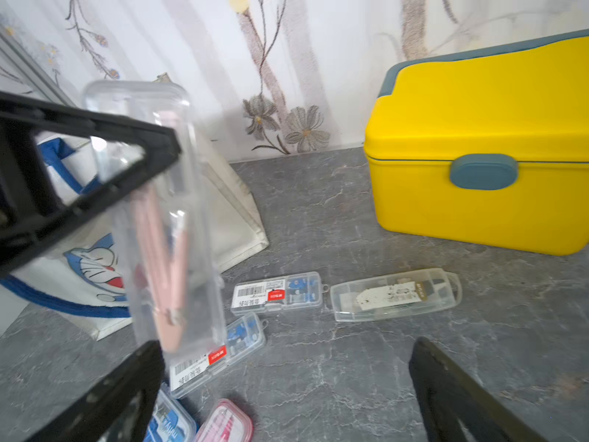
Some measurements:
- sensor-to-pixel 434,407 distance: 0.070 m
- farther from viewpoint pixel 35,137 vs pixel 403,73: pixel 403,73
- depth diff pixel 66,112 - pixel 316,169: -0.401 m
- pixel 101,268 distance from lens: 0.264 m
